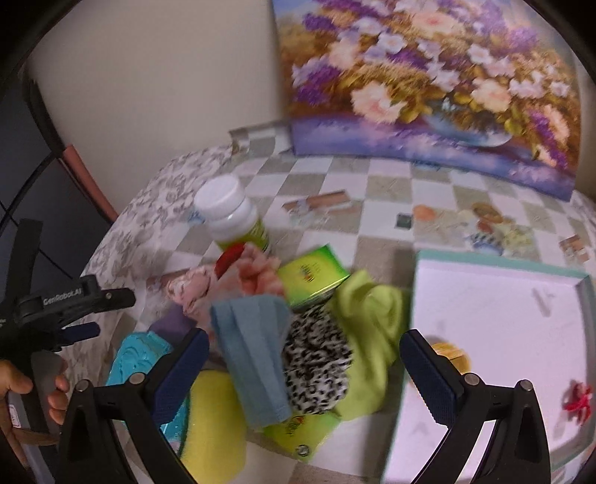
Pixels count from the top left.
| the spot at (290, 240) depth value | 28cm |
| the spot at (471, 210) camera depth | 25cm |
| the spot at (133, 248)/the spot at (387, 366) closer to camera | the spot at (387, 366) |
| point-to-point distance the spot at (304, 80)–the spot at (279, 160) | 17cm |
| distance between the spot at (364, 384) and the spot at (290, 240) | 19cm |
| the spot at (364, 384) range from camera | 16cm |
| the spot at (387, 366) → the spot at (133, 248) length | 47cm |
| the spot at (304, 80) range from camera | 29cm |
